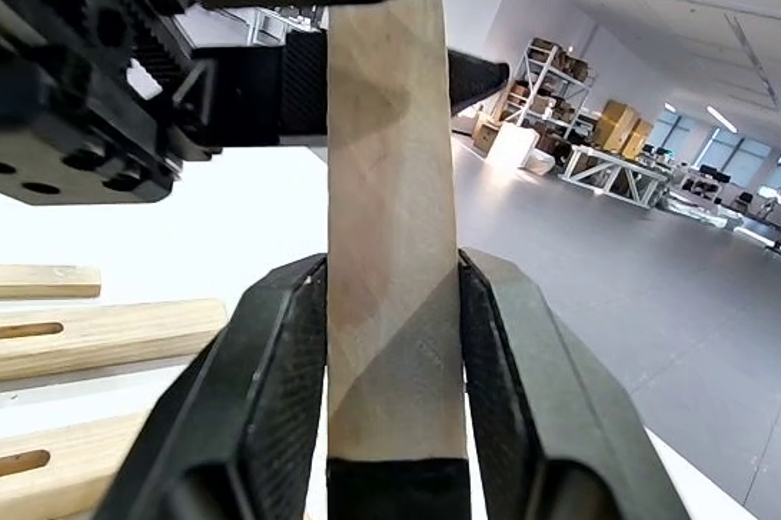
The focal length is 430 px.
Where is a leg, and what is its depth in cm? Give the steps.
Position in the image: (394, 233)
Endpoints: (328, 269), (456, 264)
Size in the image = √((456 − 328)² + (269 − 264)²) = 128 px
Physical size ≈ 2.8 cm
Depth = focal length × physical size ÷ size in the image = 430 × 2.8 ÷ 128 = 9.4 cm
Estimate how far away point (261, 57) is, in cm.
14.4
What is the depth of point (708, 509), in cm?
33.5
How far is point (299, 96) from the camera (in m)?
0.137
